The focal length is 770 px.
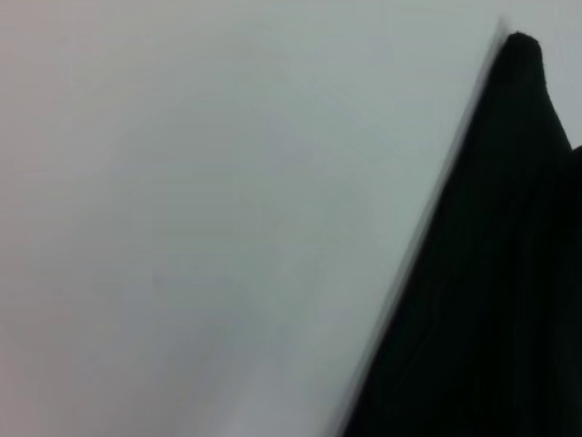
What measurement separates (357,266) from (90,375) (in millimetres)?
87

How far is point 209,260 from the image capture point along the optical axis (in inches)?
6.41

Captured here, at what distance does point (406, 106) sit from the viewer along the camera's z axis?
22.8cm

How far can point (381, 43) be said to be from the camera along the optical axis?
0.715 feet

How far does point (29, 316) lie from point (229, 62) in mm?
71

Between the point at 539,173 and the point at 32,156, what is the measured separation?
21.3cm

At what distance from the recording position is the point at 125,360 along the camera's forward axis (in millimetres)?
145

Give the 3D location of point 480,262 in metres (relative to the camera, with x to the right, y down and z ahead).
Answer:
(0.063, 0.015, 0.255)

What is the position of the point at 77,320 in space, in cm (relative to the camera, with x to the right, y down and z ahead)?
(-3.8, 1.8, 13.7)

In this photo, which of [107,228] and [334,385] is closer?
[107,228]

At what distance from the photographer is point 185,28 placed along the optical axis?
16.0 centimetres

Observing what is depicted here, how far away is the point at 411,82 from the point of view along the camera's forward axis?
0.230 metres

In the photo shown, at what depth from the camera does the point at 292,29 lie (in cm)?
18.7

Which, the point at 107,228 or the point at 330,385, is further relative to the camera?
the point at 330,385

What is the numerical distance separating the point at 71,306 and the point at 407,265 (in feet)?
0.380

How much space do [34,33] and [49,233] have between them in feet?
0.112

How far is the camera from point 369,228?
21.1 centimetres

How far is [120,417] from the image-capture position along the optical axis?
14.4cm

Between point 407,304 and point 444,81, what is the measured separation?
0.074 meters

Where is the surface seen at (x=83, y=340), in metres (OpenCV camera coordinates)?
(-0.037, 0.022, 0.138)

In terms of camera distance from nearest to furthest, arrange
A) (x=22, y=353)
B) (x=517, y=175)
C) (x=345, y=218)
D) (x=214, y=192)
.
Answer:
(x=22, y=353)
(x=214, y=192)
(x=345, y=218)
(x=517, y=175)

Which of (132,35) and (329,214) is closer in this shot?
(132,35)

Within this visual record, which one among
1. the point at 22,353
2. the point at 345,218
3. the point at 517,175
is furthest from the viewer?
the point at 517,175
